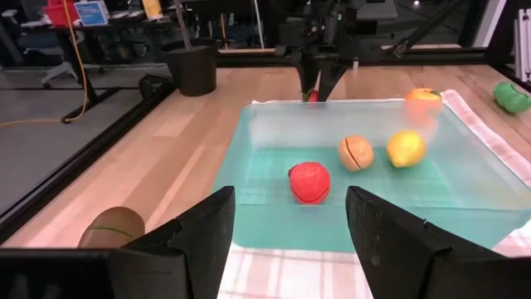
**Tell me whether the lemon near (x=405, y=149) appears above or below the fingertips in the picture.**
The lemon near (x=405, y=149) appears above the fingertips in the picture.

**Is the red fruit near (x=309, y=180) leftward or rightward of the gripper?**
The red fruit near (x=309, y=180) is positioned to the gripper's right.

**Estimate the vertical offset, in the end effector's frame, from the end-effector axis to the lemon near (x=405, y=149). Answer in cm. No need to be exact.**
The gripper's vertical error to the lemon near (x=405, y=149), expressed in its own frame, is 5 cm down.

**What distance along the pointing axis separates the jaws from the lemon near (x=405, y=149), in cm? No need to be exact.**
The lemon near (x=405, y=149) lies ahead of the gripper tips, along the gripper axis, by 20 cm.

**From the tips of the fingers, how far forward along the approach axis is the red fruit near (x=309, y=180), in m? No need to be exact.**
Looking down the gripper's axis, the fingertips are behind the red fruit near (x=309, y=180) by 0.15 m.

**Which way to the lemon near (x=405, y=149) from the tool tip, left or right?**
Relative to my fingers, the lemon near (x=405, y=149) is on my right.

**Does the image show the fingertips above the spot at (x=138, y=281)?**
Yes.

